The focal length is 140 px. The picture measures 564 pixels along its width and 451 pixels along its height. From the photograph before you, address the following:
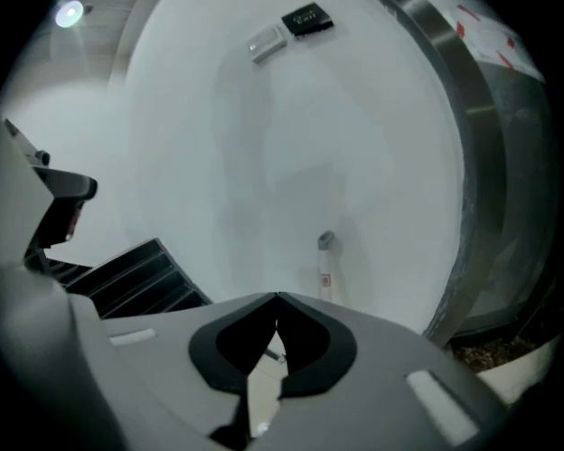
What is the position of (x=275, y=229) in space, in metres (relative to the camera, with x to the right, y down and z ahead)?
(-0.016, 0.008, 0.315)

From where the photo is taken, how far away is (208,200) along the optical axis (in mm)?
421

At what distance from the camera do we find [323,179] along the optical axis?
0.717ft

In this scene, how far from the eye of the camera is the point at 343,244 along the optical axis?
0.239m

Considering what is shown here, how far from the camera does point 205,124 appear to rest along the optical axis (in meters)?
0.313

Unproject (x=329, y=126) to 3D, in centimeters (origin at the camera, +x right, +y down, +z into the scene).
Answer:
(7.5, -15.4, 18.0)

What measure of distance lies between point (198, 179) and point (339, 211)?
452 millimetres

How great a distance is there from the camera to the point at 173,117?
370 mm

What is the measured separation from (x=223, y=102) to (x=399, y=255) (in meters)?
0.504

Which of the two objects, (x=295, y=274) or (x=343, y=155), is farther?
(x=295, y=274)

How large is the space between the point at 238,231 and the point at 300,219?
0.211 m

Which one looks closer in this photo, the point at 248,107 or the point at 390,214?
the point at 390,214

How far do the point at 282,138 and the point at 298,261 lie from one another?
10.33 inches

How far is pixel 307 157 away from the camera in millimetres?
218

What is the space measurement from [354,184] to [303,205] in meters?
0.099

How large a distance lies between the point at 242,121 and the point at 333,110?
0.196 meters

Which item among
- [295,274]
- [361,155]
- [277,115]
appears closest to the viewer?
[361,155]

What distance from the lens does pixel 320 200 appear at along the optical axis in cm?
23.4

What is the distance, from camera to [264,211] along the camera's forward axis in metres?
0.313

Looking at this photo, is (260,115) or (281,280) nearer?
(260,115)

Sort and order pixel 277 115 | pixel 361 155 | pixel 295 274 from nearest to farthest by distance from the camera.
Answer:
pixel 361 155, pixel 277 115, pixel 295 274

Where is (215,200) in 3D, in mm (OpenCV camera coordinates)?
(-209, -80, 400)

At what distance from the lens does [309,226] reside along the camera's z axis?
0.869 ft
